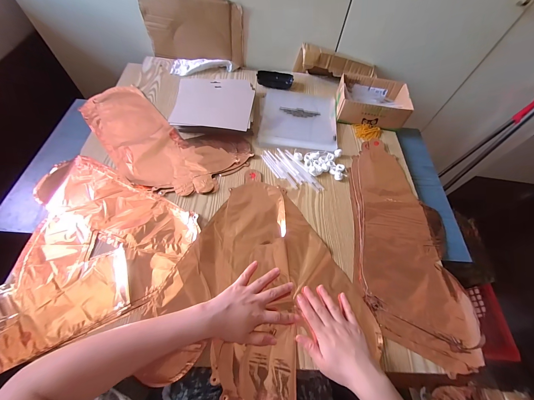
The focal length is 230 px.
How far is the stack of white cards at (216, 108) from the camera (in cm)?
60.9
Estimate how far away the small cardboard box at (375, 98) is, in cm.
64.4
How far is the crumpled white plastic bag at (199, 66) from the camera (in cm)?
70.6
